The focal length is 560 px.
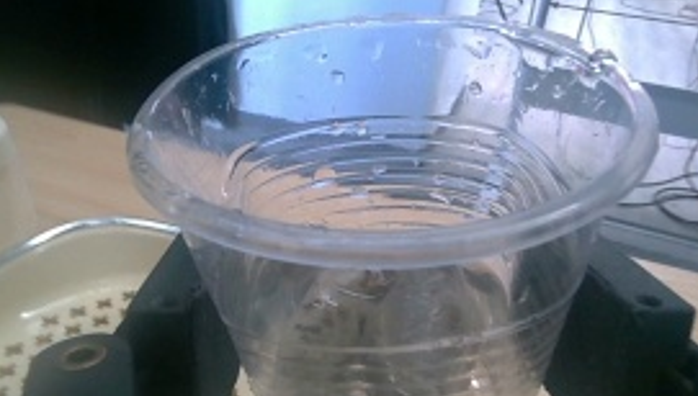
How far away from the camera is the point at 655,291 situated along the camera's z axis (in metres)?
0.074

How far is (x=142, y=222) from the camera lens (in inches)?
10.07

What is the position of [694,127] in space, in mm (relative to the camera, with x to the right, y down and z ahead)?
(1014, -207, 1672)

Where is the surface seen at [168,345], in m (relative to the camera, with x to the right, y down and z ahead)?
(-0.023, 0.019, 0.072)

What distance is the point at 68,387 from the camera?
5.9 cm

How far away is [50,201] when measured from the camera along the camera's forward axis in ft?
1.616

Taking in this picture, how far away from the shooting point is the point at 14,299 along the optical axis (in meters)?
0.226

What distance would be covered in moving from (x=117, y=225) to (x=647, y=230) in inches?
73.24

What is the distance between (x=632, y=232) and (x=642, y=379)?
1.917 metres

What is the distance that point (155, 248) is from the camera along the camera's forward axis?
0.253 metres

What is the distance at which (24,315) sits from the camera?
0.748 feet

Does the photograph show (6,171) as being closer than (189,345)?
No

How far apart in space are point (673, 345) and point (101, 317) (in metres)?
0.222

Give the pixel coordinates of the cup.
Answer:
[390, 258]

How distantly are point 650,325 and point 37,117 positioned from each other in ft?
2.304

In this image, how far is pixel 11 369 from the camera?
0.210 m
